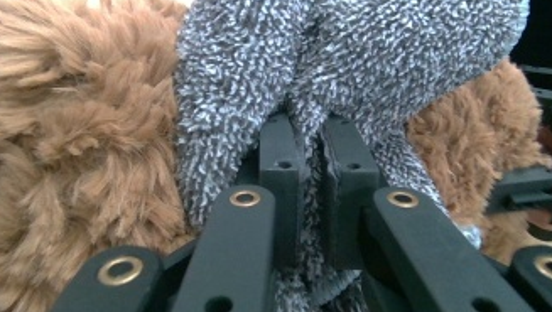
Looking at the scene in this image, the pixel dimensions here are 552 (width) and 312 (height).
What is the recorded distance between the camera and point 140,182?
11.1 centimetres

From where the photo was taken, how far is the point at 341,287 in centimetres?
9.5

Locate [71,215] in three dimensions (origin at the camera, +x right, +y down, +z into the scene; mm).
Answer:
(-59, 17, 106)

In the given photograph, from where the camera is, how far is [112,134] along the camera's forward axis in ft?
0.358

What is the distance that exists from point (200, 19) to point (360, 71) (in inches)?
1.85

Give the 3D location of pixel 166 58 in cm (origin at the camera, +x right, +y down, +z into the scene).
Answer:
(-3.2, -2.9, 10.7)

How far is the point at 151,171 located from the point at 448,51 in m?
0.090

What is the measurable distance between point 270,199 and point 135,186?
0.055m

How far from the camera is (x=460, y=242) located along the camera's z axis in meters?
0.063

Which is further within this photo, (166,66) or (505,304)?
(166,66)

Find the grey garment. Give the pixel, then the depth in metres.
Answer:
(362, 41), 0.104 metres

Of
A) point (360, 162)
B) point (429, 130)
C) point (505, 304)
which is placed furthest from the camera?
point (429, 130)

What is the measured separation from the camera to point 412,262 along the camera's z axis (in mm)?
59

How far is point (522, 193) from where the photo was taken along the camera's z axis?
191 mm

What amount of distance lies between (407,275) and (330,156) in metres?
0.037

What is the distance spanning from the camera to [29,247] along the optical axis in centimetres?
10.2

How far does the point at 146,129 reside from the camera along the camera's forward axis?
110 millimetres

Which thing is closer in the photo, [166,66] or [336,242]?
[336,242]
